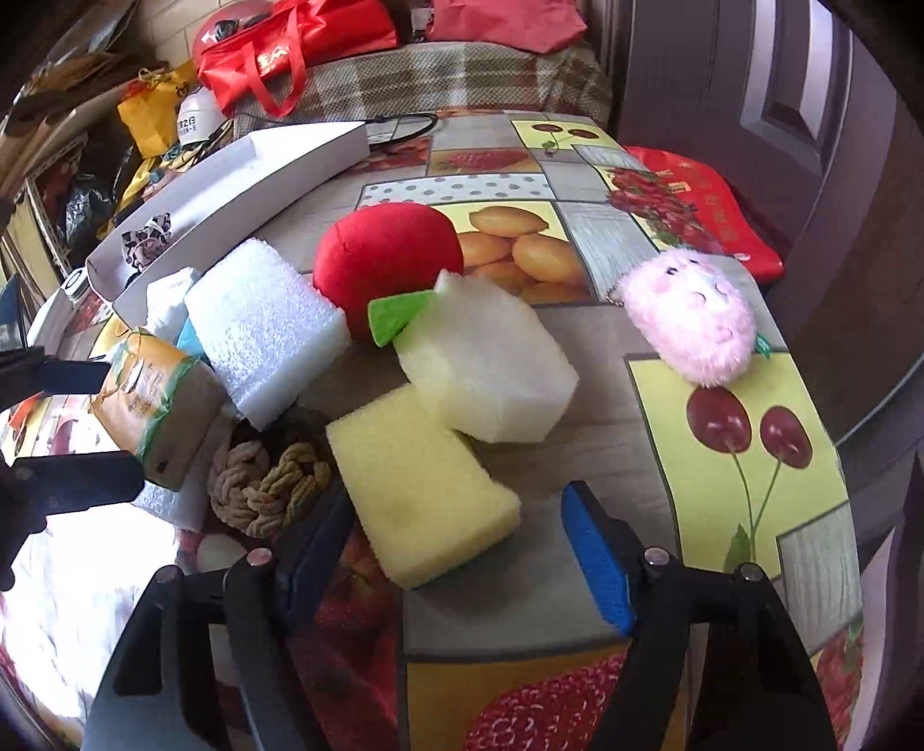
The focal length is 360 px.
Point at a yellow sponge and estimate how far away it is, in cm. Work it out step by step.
Pixel: (428, 506)
Opposite edges: (357, 514), (472, 453)
Apparent size = √((472 − 357)² + (514 − 453)²) = 130 px
Real size ≈ 4.0 cm
Depth = focal length × real size / apparent size = 360 × 4.0 / 130 = 11.1 cm
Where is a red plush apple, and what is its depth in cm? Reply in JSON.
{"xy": [386, 249], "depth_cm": 12.4}
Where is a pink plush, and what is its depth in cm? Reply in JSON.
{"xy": [697, 322], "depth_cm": 12.5}
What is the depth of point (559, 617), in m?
0.101
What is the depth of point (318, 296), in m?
0.128
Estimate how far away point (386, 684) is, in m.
0.090
